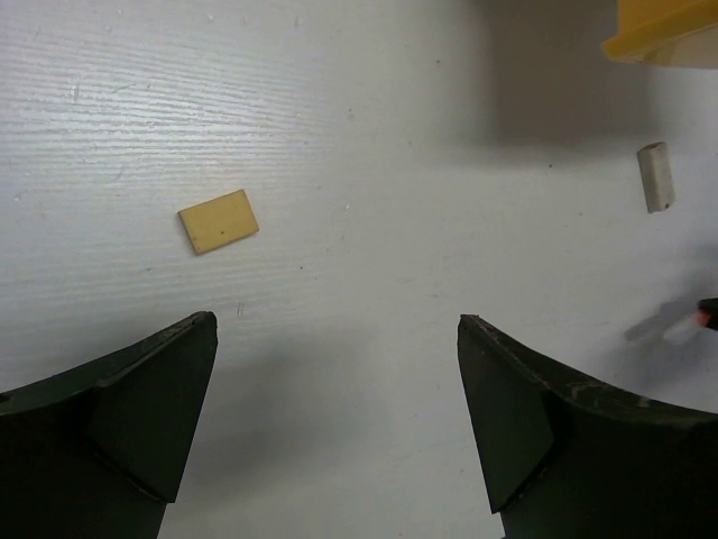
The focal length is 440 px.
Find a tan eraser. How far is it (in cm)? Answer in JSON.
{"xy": [219, 220], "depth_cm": 21.3}
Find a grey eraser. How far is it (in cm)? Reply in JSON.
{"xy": [655, 176], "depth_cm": 35.7}
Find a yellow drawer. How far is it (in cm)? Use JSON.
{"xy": [666, 27], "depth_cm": 16.8}
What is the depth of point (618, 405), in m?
0.07
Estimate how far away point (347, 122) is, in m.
0.25
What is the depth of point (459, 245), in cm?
28.9
